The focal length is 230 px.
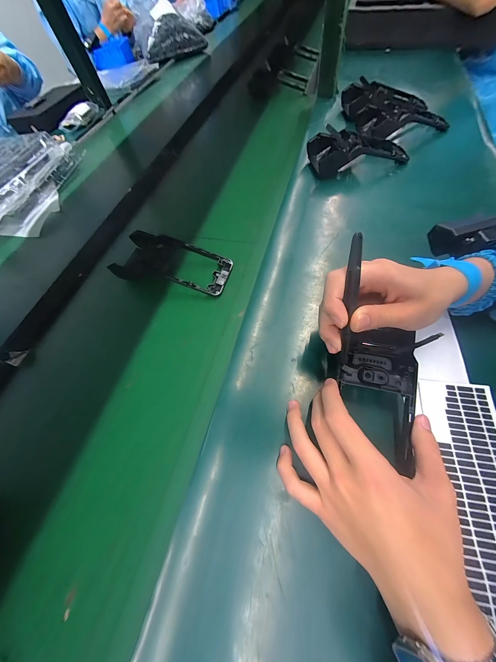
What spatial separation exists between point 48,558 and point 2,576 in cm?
3.4

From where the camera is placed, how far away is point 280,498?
214 mm

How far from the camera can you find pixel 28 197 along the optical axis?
0.501m

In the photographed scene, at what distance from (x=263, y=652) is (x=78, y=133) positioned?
1.137m

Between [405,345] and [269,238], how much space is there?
0.260m

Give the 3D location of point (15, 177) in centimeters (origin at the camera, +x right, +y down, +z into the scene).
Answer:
(-50.9, -33.4, 50.0)

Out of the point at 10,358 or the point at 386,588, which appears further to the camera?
the point at 10,358

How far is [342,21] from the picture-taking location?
48.2cm

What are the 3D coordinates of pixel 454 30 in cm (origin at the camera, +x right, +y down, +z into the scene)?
(59.7, -86.7, 66.1)

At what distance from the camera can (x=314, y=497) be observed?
0.193 m

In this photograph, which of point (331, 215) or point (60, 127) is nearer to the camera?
point (331, 215)

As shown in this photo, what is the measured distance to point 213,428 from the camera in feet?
0.822

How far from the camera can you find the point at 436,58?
67.5cm

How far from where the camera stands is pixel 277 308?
31.0 centimetres

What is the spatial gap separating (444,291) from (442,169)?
0.412 meters

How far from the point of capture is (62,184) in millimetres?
557

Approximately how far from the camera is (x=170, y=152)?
1.873 feet

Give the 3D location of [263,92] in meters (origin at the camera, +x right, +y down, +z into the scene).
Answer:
(0.044, -0.691, 0.662)

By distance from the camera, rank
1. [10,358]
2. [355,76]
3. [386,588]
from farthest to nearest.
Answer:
[355,76] > [10,358] > [386,588]

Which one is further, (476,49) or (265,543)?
(476,49)

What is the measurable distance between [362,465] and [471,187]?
1.672 ft

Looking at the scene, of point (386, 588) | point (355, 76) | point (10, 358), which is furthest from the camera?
point (355, 76)

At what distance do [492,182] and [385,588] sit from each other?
22.97 inches
